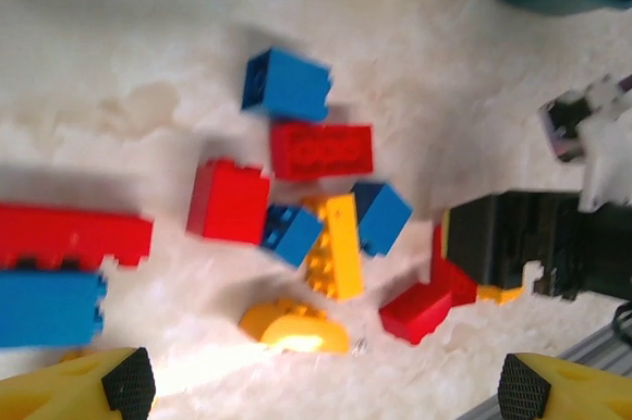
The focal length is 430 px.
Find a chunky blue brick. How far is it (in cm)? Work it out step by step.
Position in the image: (38, 309)
Edge pixels: (45, 272), (45, 346)
Size in the image = 346 - 272 = 74 px
Real size ≈ 3.2 cm
Depth = focal length · real size / size in the image = 430 · 3.2 / 74 = 18.6 cm
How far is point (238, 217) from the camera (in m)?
0.222
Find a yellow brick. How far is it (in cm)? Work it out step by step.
Position in the image: (333, 272)
Edge pixels: (327, 196), (336, 299)
Size in the image = √((336 - 327)² + (299 - 196)²) = 103 px
Real size ≈ 6.4 cm
Depth = focal length · real size / size in the image = 430 · 6.4 / 103 = 26.7 cm
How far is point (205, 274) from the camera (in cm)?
24.7
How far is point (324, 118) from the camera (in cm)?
24.6
